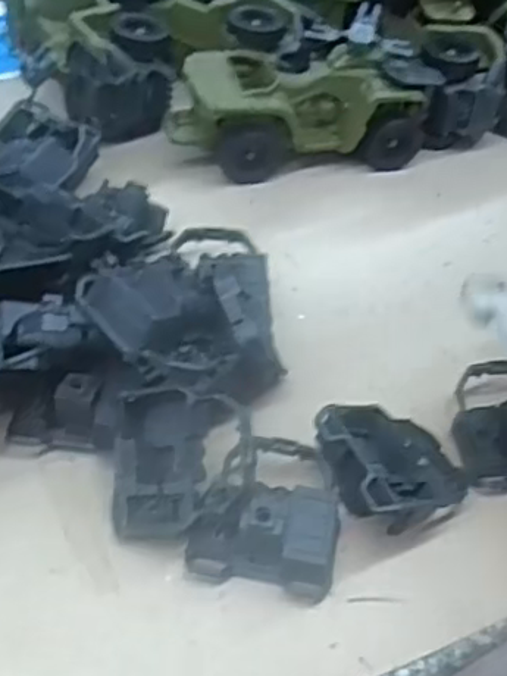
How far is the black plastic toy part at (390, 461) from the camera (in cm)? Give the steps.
Endpoints: (334, 403), (398, 533)
True span ~ 7.4 cm
Span in pixels = sqrt((398 - 334)**2 + (533 - 403)**2) = 145 px
Focal length ~ 850 px
Depth = focal length * true span / span in pixels = 850 * 7.4 / 145 = 43.4 cm
